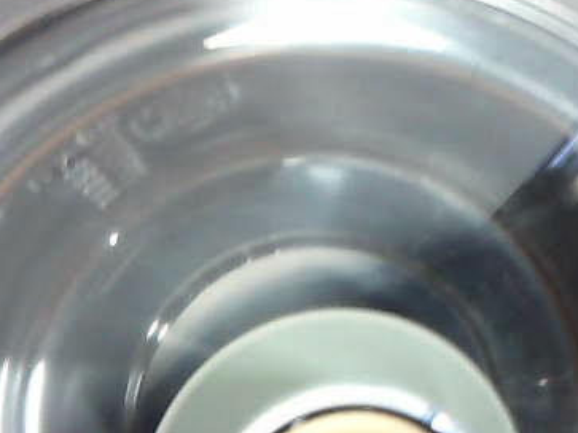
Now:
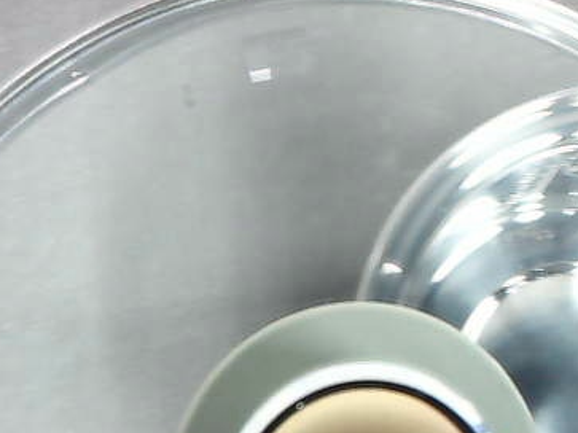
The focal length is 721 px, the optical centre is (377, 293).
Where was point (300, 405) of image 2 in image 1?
moved
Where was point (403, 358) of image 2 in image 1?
moved
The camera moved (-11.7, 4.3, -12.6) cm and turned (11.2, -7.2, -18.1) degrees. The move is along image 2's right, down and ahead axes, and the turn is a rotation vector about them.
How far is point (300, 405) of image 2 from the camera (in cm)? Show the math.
Match in image 1: it moved, so can't triangulate
Estimated depth ≈ 10.9 cm
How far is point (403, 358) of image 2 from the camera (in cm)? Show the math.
Match in image 1: it moved, so can't triangulate
Estimated depth ≈ 12.2 cm
